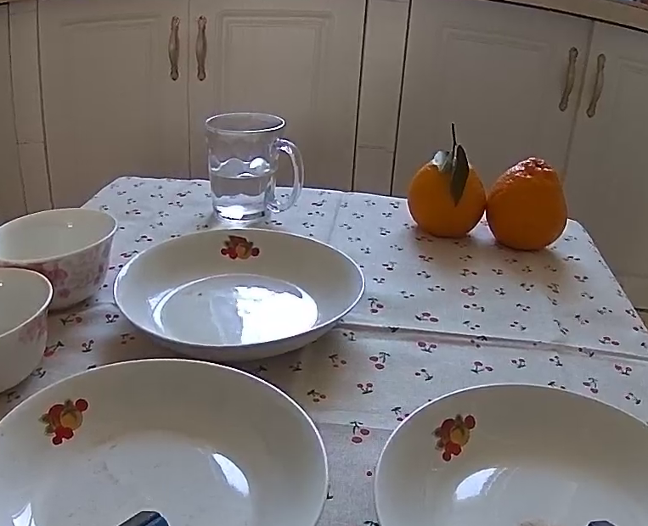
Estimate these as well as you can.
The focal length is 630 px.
<question>the depth at point (62, 137), in cm?</question>
<answer>143 centimetres.</answer>
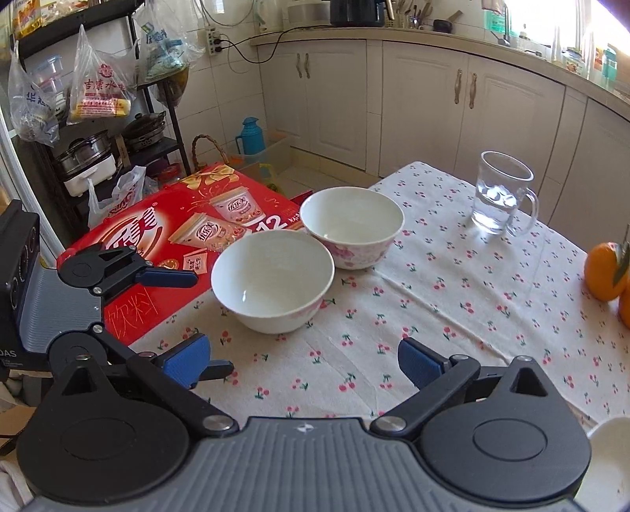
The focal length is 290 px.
<question>the depth at point (419, 494), in cm?</question>
<answer>3 centimetres.</answer>
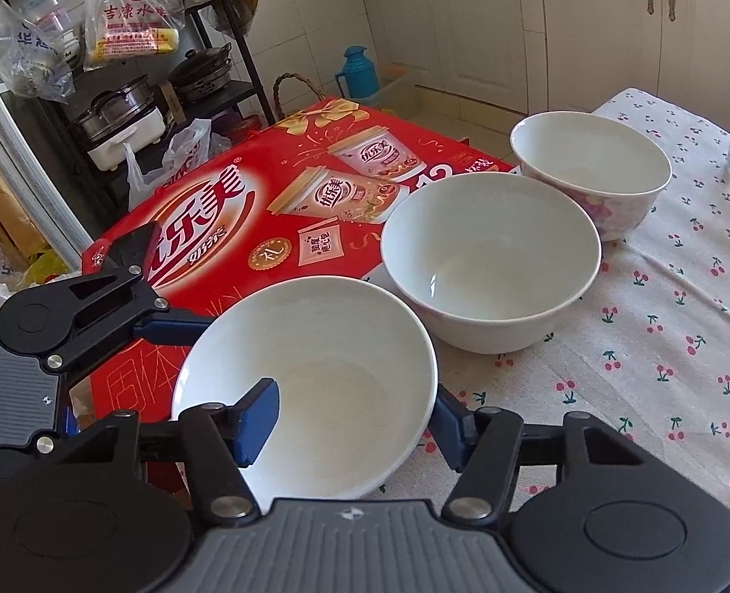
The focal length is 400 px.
<question>the depth at point (309, 579), in cm?</question>
<answer>4 centimetres.</answer>
